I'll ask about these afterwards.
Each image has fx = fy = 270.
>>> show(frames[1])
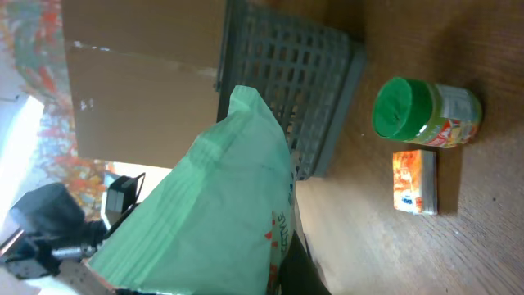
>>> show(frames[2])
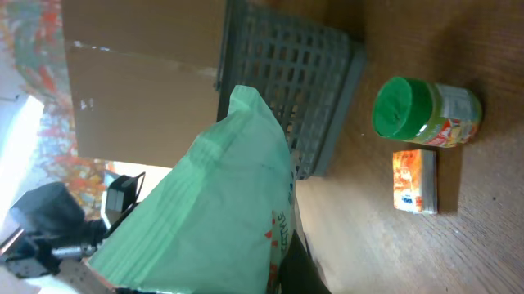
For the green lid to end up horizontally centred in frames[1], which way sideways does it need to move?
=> left
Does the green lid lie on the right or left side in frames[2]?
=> right
